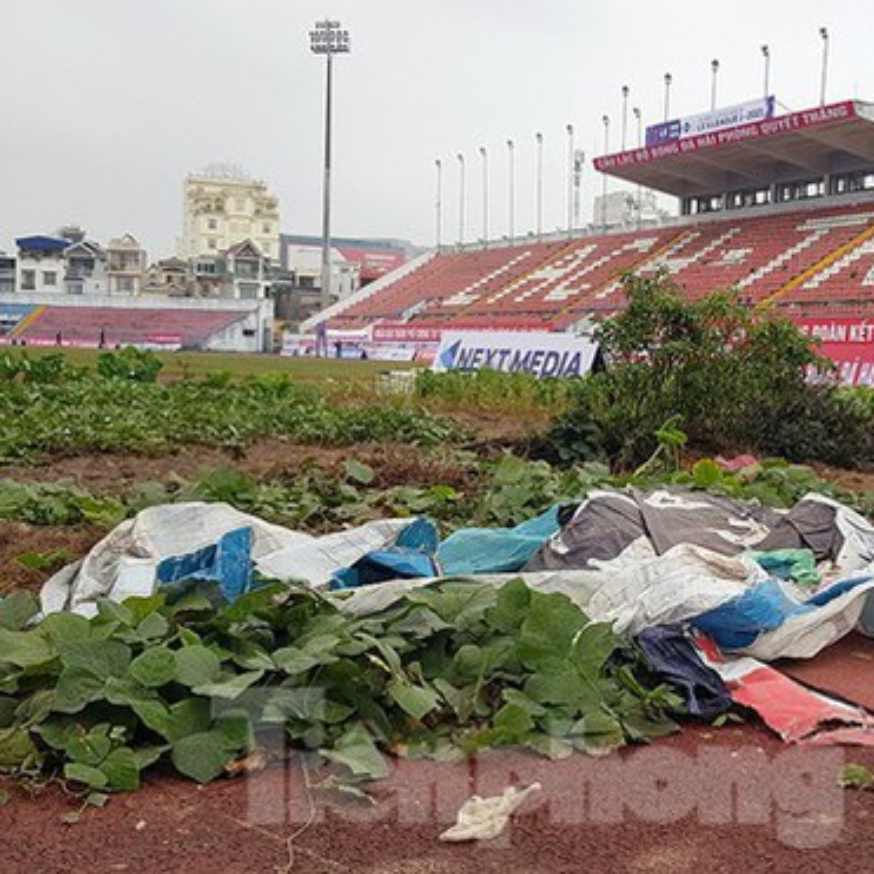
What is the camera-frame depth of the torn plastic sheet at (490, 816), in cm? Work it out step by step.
Opposite edges: (438, 838), (540, 784)
Physical size across the view: about 27.0 cm
Size in the image = sqrt((540 - 438)^2 + (838 - 784)^2) = 115 px
Focal length: about 1160 px
Depth = focal length * physical size / size in the image = 1160 * 27.0 / 115 = 272.3 cm
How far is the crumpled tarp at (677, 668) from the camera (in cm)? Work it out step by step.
Opposite edges: (646, 628), (717, 719)
Physical size across the view: about 35.1 cm
Size in the image = sqrt((717 - 646)^2 + (719 - 628)^2) = 115 px
Depth = focal length * physical size / size in the image = 1160 * 35.1 / 115 = 354.1 cm
